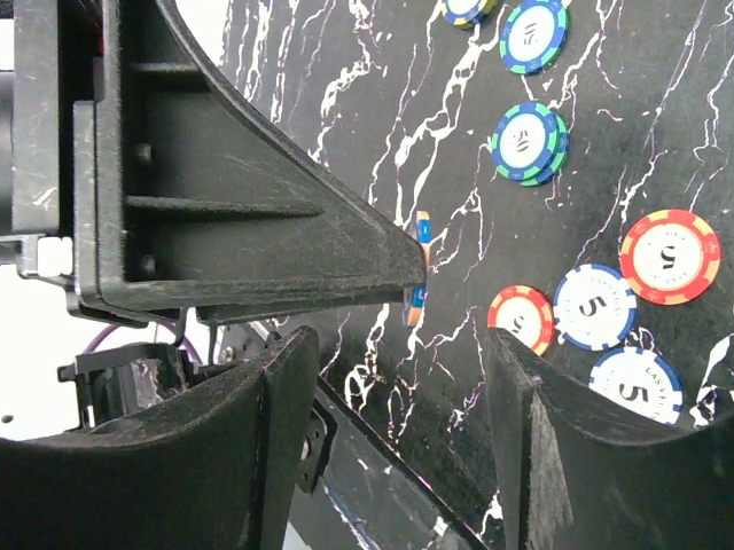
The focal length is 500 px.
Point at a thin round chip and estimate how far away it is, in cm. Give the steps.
Position in the image: (671, 243)
Edge pixels: (621, 257), (720, 257)
Span in pixels = 720 - 621 = 99 px
Physical span ≈ 3.9 cm
Depth = focal length · physical span / span in pixels = 500 · 3.9 / 99 = 19.7 cm
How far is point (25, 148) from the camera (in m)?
0.118
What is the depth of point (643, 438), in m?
0.064
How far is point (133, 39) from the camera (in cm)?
12.4
